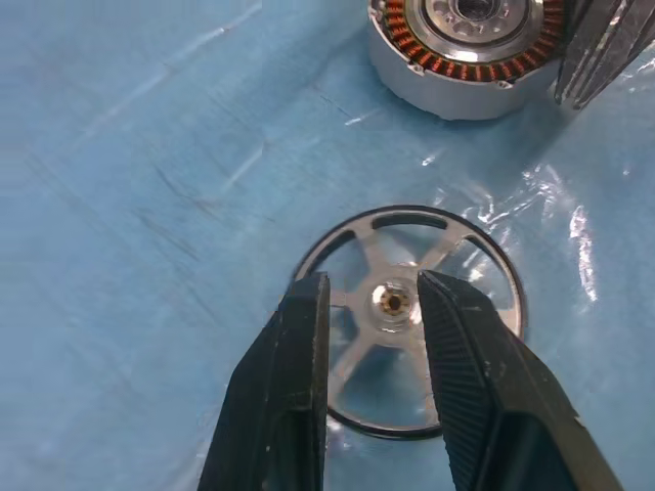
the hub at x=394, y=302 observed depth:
14.7 cm
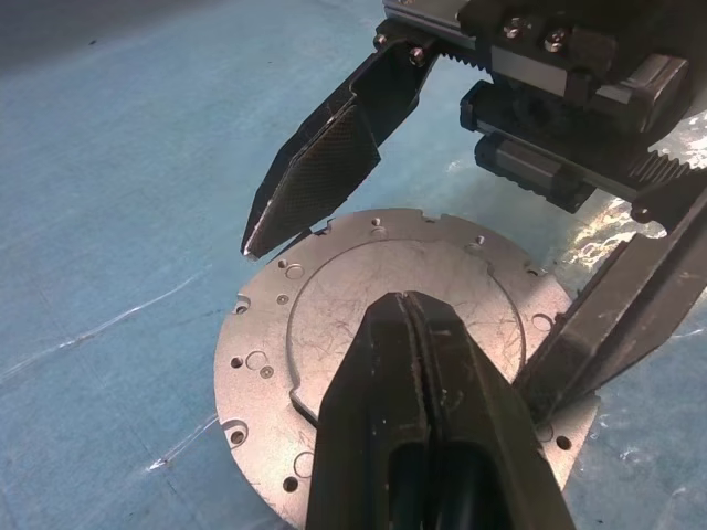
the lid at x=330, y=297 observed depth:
11.5 cm
